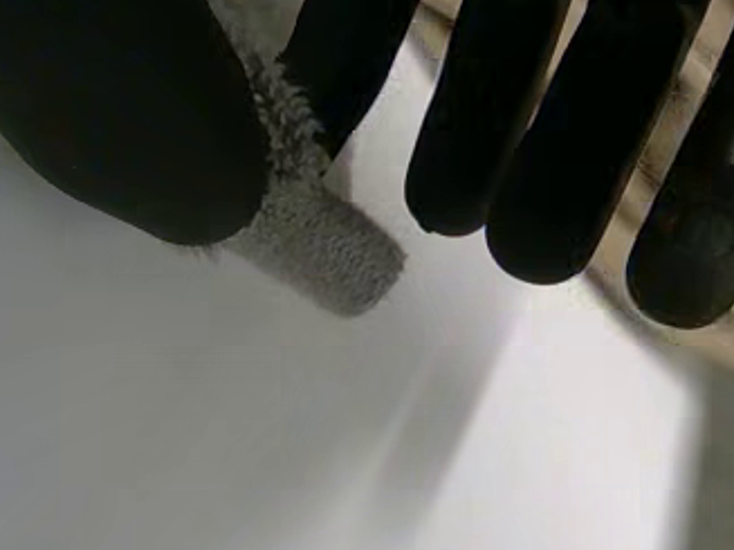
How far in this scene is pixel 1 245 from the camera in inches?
5.98

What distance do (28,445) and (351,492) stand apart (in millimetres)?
67

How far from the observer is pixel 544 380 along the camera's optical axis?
0.765ft

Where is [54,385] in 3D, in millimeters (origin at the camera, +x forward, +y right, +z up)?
(151, -52, -19)

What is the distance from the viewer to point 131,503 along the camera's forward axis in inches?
6.05

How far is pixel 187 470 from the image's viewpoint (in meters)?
0.16

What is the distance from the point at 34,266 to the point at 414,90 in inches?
5.02

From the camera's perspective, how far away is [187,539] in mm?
159

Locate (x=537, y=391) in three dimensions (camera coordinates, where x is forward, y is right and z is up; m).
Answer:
(0.231, 0.045, -0.031)

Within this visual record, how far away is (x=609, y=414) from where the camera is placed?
0.25m

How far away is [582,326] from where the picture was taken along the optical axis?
0.25 metres

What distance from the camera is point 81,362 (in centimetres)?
15.5

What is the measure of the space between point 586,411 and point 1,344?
0.512ft

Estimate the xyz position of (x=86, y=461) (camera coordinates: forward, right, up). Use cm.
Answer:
(15.1, -4.7, -3.2)

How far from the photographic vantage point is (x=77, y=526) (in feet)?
0.48
